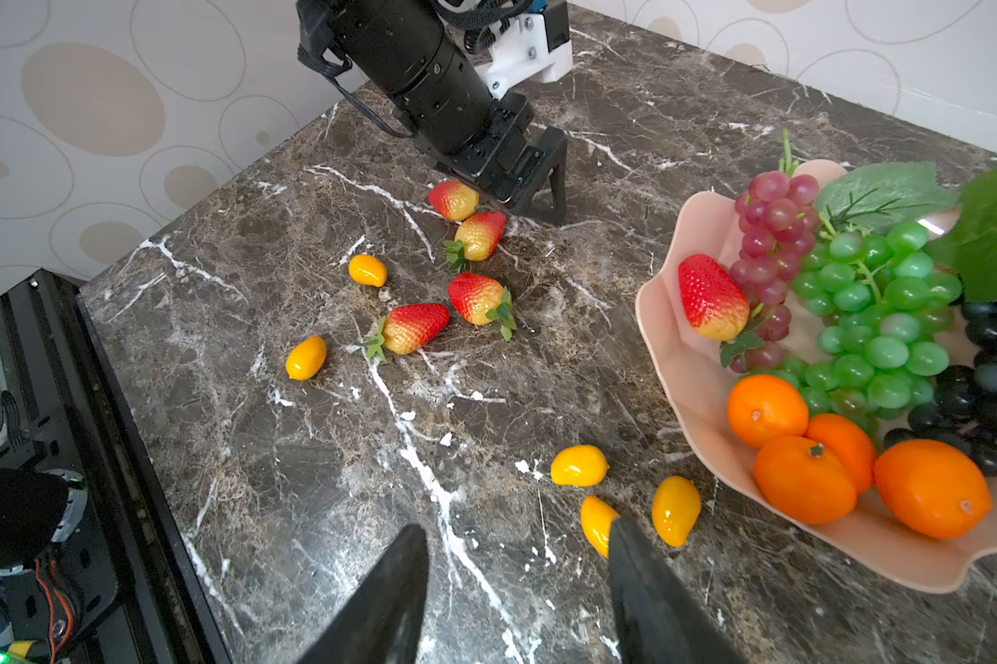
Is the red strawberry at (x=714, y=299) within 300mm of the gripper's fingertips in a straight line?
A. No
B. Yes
B.
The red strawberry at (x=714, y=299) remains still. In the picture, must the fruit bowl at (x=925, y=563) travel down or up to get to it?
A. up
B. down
A.
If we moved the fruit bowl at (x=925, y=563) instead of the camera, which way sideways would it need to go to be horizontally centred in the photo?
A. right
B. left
B.
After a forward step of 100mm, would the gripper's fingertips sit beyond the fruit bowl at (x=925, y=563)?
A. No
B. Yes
B.
